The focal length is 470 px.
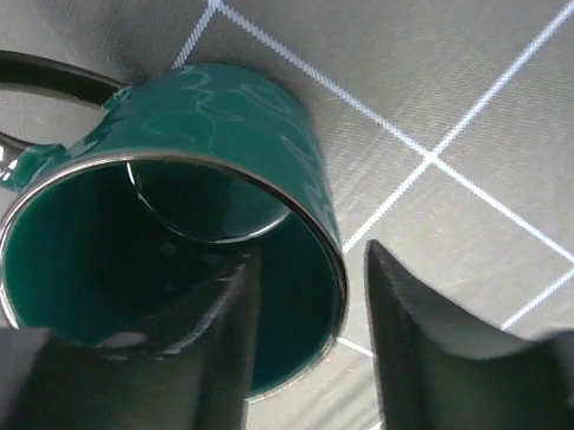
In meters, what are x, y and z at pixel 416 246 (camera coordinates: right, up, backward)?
(0.061, -0.015, -0.216)

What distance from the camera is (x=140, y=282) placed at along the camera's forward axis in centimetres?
17.4

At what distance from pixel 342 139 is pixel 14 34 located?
4.91 inches

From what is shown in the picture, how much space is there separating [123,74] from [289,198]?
0.338 feet

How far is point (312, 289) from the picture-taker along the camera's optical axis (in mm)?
150

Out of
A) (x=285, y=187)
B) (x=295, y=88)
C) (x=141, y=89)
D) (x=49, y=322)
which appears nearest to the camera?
(x=285, y=187)

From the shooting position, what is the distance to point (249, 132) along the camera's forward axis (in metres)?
0.120

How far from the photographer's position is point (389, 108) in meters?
0.180

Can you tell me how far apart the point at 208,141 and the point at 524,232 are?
0.552 feet

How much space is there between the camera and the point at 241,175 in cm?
10.4

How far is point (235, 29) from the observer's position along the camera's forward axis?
0.165 metres

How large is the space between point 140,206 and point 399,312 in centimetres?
13.7

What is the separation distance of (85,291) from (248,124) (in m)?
0.075

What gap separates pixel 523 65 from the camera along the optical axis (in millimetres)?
169

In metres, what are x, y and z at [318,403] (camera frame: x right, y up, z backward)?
(0.019, -0.112, -0.280)

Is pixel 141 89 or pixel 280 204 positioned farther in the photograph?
pixel 280 204

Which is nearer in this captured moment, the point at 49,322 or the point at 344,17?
the point at 49,322

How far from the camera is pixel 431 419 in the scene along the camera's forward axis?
63 millimetres

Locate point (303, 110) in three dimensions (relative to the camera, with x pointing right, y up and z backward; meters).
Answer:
(0.006, 0.040, -0.175)

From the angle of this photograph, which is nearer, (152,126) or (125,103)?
(152,126)

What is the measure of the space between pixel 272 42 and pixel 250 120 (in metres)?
0.055

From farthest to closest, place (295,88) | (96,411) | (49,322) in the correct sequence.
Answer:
(295,88) → (49,322) → (96,411)

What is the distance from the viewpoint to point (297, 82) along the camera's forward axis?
17.5cm
